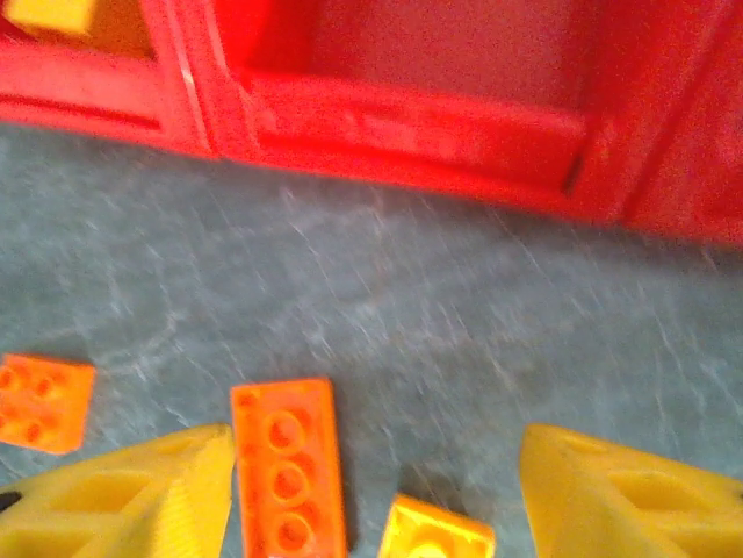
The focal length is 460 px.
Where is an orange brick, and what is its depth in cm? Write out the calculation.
Location: (287, 465)
Endpoints: (240, 475), (340, 466)
Span in the image = sqrt((340 - 240)^2 + (475 - 466)^2) = 100 px
Real span: about 3.3 cm
Depth = focal length * real span / span in the image = 460 * 3.3 / 100 = 15.2 cm
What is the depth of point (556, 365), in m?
0.148
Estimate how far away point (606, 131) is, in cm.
10.6
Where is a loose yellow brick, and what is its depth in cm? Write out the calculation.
Location: (434, 536)
Endpoints: (386, 526), (489, 526)
Span in the image = 489 - 386 = 103 px
Real span: about 3.3 cm
Depth = focal length * real span / span in the image = 460 * 3.3 / 103 = 14.7 cm
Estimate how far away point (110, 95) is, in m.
0.140
